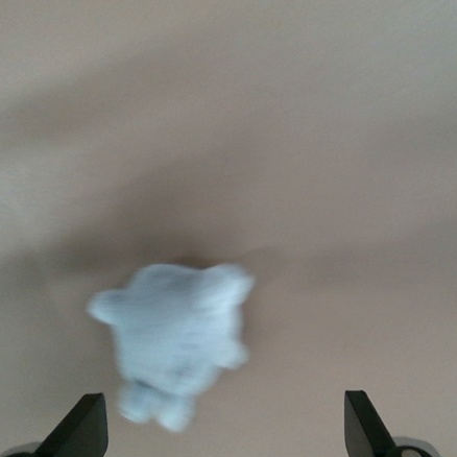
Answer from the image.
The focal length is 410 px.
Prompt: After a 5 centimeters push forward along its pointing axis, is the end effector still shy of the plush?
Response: Yes

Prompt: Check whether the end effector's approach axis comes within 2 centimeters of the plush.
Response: No

